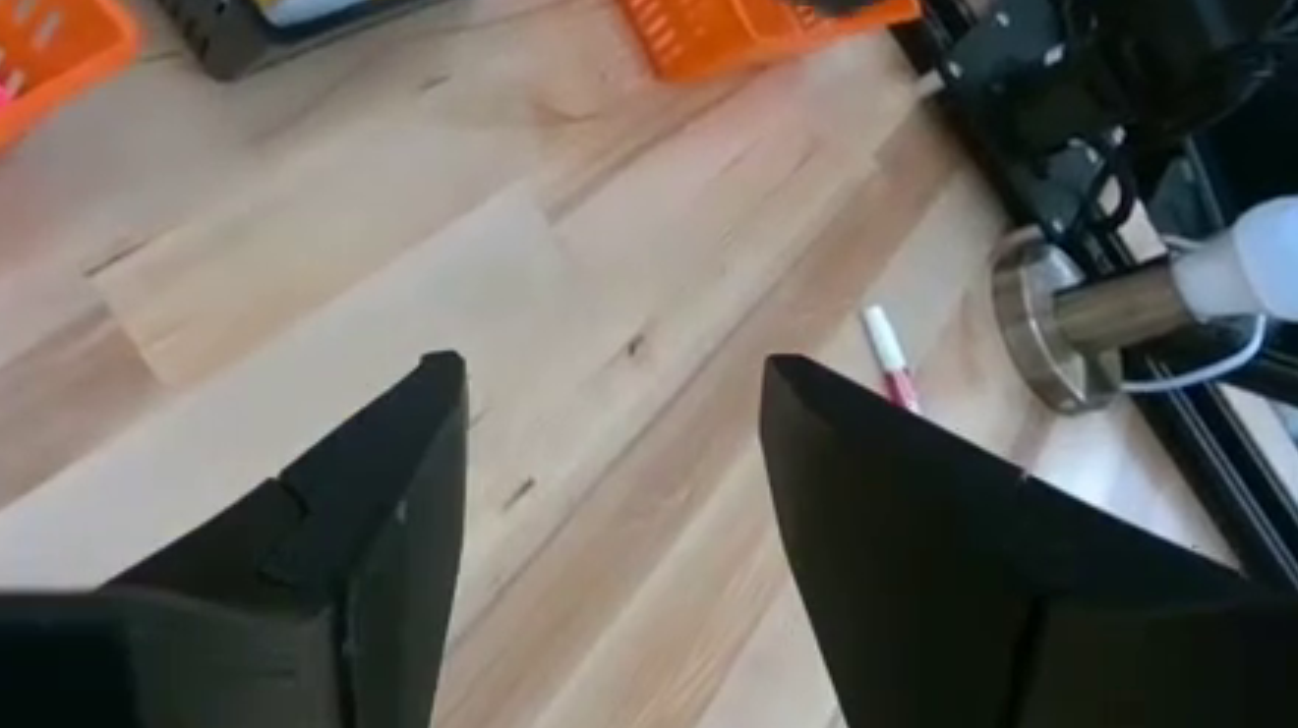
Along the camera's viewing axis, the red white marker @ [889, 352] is four hundred twenty-nine millimetres out.
